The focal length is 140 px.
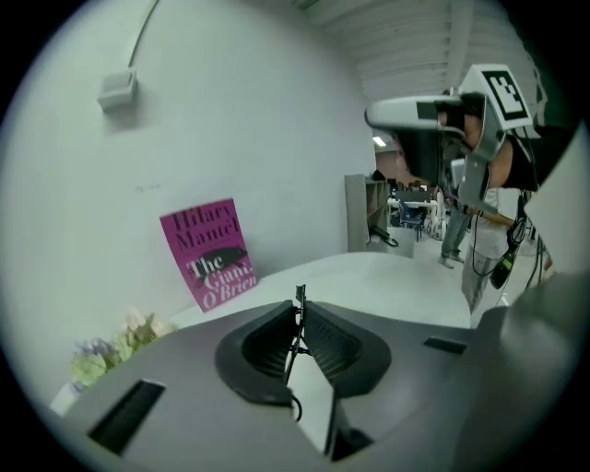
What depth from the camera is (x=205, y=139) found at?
0.920 ft

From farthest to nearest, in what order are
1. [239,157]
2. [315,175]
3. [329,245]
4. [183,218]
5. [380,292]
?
[329,245], [315,175], [239,157], [380,292], [183,218]

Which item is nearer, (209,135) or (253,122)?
(209,135)

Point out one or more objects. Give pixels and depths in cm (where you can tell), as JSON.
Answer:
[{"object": "thin makeup stick", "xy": [299, 294]}, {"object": "pink book", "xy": [208, 253], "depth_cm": 28.1}]

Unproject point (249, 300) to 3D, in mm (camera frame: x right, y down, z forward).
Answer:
(-114, 165, 319)

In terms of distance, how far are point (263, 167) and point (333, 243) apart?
1.863 ft

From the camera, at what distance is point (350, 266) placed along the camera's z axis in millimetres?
397

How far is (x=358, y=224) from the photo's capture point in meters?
0.838

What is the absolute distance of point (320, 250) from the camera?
27.78 inches

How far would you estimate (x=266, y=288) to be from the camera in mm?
363

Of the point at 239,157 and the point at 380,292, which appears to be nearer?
the point at 380,292

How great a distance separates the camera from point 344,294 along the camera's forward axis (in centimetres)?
29.8

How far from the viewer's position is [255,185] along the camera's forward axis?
0.412 m

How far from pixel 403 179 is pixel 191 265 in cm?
564.3

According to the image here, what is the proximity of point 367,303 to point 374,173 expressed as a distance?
137.5 cm

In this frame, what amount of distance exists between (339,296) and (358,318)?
244 millimetres

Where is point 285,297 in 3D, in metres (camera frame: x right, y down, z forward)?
(-0.024, 0.151, 0.320)

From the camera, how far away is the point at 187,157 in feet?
0.861
